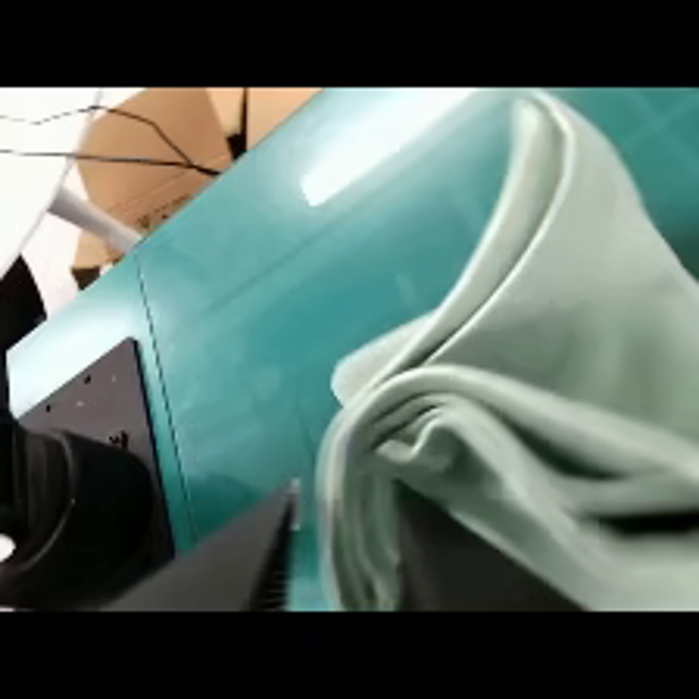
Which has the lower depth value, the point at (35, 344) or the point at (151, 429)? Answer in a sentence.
Between the point at (35, 344) and the point at (151, 429), the lens is nearest to the point at (151, 429).

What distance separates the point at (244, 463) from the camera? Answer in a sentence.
The picture puts the point at (244, 463) at a depth of 49.1cm.

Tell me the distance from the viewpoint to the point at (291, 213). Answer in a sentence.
The point at (291, 213) has a depth from the camera of 52.9cm.

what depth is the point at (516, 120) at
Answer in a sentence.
The point at (516, 120) is at a depth of 43.6cm.

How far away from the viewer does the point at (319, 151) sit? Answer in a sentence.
Relative to the camera, the point at (319, 151) sits at a depth of 53.1cm.

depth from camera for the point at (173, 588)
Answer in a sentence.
The camera's distance to the point at (173, 588) comes out to 11.0cm.

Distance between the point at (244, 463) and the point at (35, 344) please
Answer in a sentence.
The point at (244, 463) and the point at (35, 344) are 31.0cm apart.

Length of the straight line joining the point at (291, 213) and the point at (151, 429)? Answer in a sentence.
As the crow flies, the point at (291, 213) to the point at (151, 429) is 19.6cm.

